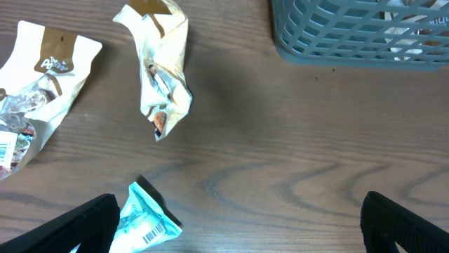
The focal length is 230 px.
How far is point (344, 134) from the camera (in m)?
0.36
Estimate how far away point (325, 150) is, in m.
0.35
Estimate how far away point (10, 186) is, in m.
0.29
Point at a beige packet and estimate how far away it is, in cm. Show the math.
Position in the image: (45, 69)
Endpoints: (2, 179), (62, 30)
Apparent size = sqrt((62 - 2)**2 + (179 - 30)**2) = 161 px
True size ~ 20.7 cm
Depth = focal length * true size / apparent size = 230 * 20.7 / 161 = 29.6 cm
